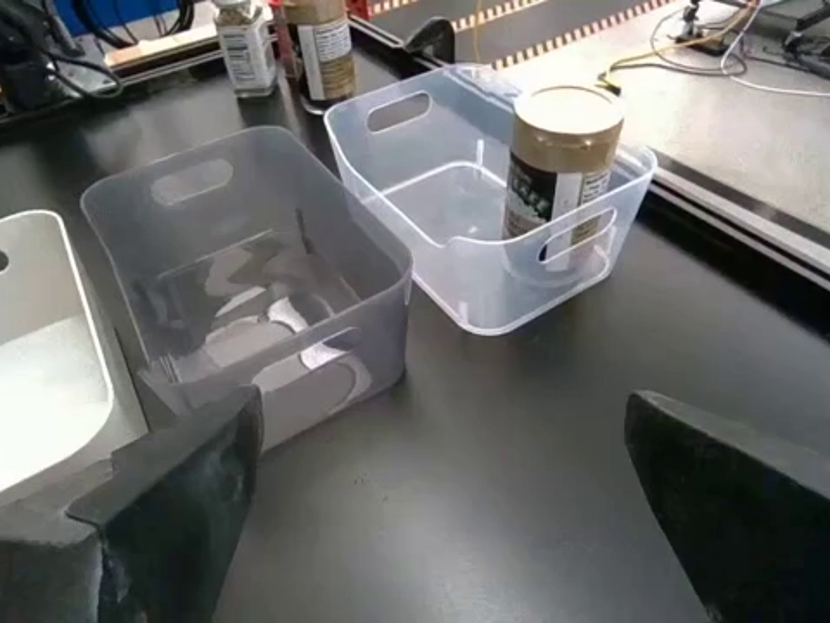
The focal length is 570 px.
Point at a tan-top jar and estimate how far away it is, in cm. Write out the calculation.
Position in the image: (562, 160)
Endpoints: (510, 158), (611, 167)
Size in the image = √((611 − 510)² + (167 − 158)²) = 101 px
Actual size ≈ 5.5 cm
Distance from the camera = focal length × actual size / size in the image = 570 × 5.5 / 101 = 31.0 cm
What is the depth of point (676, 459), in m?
0.090
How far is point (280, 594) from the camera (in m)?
0.256
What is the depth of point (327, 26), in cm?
52.1
